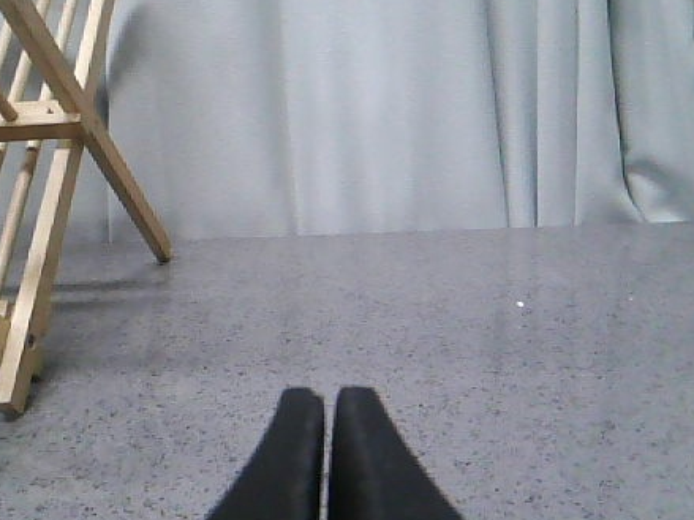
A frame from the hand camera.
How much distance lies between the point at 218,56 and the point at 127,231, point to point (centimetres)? 18.8 cm
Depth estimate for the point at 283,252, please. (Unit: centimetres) 67.8 cm
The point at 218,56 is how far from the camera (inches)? 26.9 in
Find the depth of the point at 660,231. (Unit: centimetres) 67.6 cm
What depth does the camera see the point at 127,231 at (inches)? 28.9 in
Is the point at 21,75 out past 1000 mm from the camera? No
